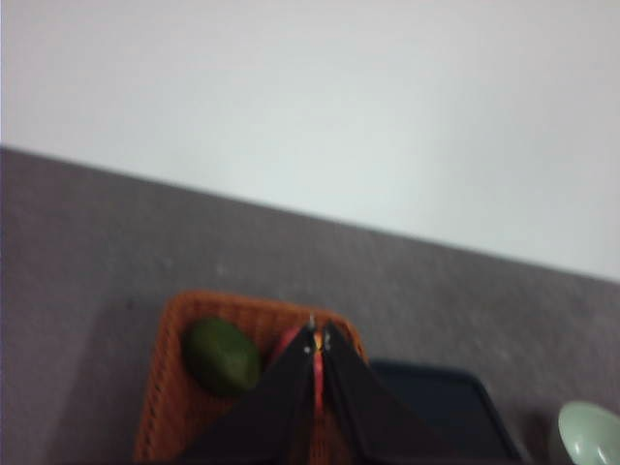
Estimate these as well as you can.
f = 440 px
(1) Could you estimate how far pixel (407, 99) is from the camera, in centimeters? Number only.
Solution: 69.0
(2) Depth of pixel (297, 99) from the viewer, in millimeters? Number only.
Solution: 664
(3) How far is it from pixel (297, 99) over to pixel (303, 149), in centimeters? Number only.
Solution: 8.3
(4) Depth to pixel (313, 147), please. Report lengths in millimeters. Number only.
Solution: 714
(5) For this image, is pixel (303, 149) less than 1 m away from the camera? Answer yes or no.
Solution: Yes.
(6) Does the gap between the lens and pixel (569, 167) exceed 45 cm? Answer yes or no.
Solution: Yes.
